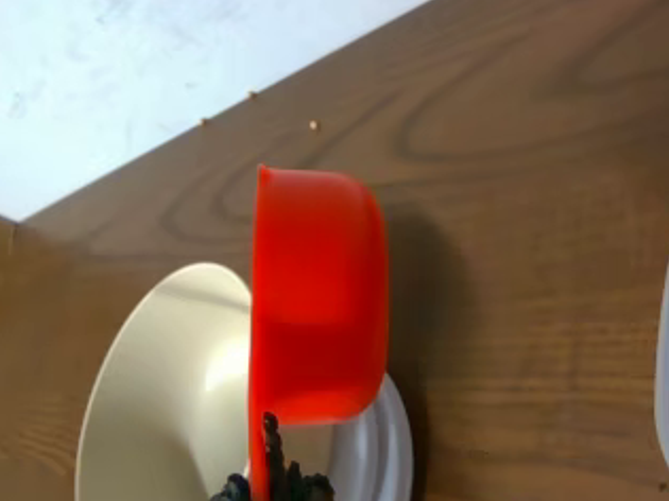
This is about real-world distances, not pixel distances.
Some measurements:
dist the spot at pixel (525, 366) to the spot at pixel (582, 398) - 31 millimetres
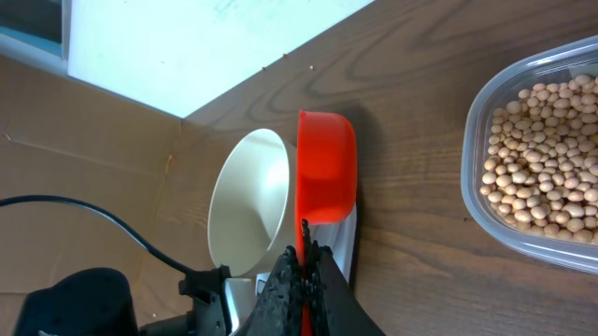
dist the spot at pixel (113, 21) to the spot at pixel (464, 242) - 694 millimetres
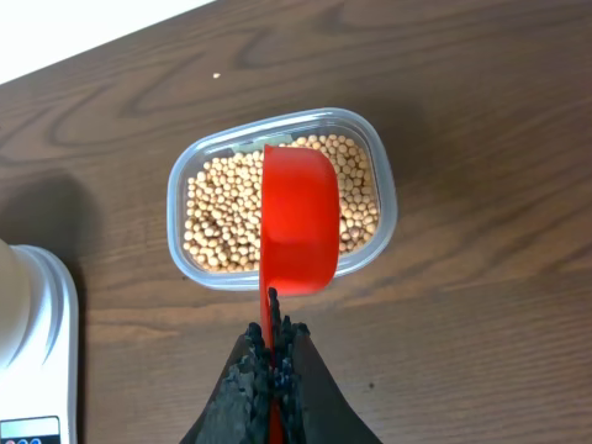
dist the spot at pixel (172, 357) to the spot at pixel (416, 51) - 343 millimetres
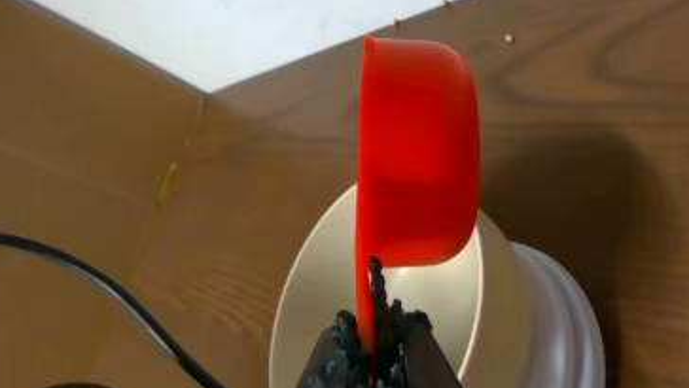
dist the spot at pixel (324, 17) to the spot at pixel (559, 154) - 377 millimetres
